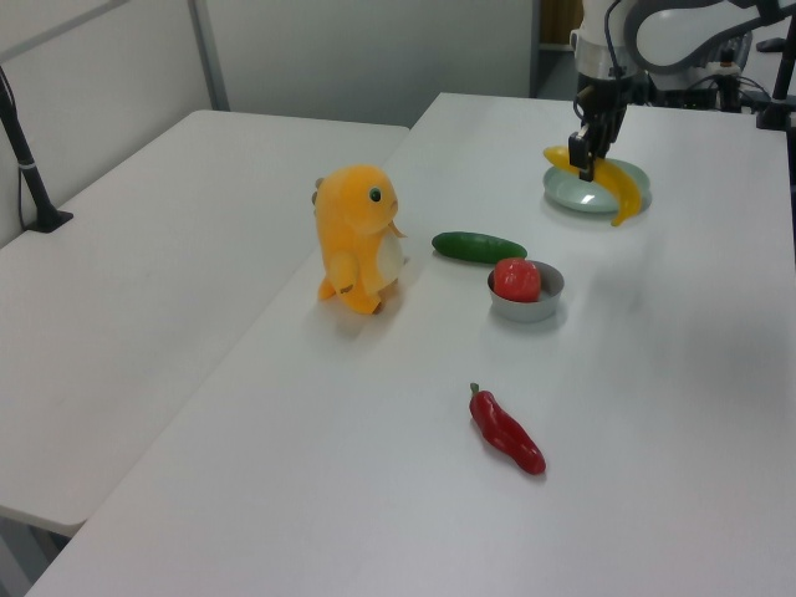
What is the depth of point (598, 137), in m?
1.128
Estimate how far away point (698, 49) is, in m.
0.893
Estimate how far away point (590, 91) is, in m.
1.078
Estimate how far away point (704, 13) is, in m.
0.868
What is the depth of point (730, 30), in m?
0.871
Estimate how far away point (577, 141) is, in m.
1.103
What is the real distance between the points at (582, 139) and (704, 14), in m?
0.263
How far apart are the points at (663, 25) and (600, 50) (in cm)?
14.4
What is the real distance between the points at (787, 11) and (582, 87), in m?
0.296
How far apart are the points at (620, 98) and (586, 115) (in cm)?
5.1
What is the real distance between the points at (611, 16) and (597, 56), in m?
0.057
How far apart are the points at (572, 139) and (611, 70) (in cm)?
11.3
